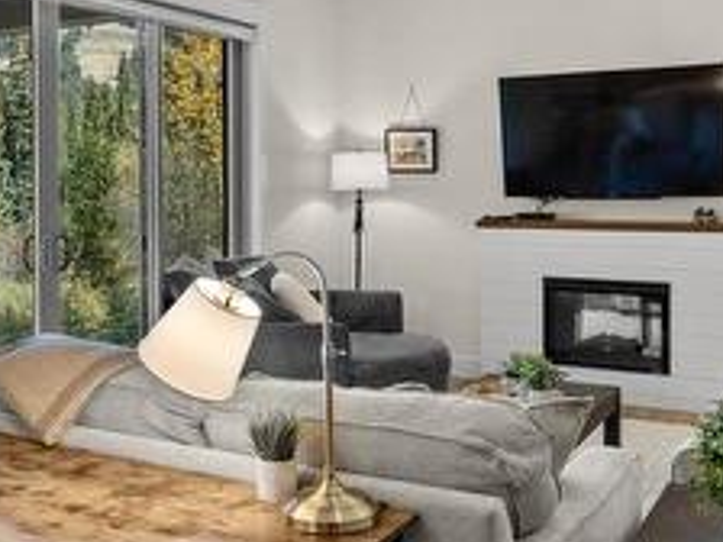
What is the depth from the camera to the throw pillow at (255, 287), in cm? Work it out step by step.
Edge pixels: (227, 258), (297, 322)
Actual size across the line of sight ≈ 40.5 cm
Apparent size = √((297 − 227)² + (322 − 258)²) = 95 px
Focal length ≈ 990 px
Distance from the camera = focal length × actual size / apparent size = 990 × 40.5 / 95 = 422.1 cm
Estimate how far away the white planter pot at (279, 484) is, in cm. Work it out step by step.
Edge pixels: (276, 460), (276, 505)
Actual size across the line of sight ≈ 8.4 cm
Apparent size = 505 − 460 = 45 px
Distance from the camera = focal length × actual size / apparent size = 990 × 8.4 / 45 = 184.8 cm
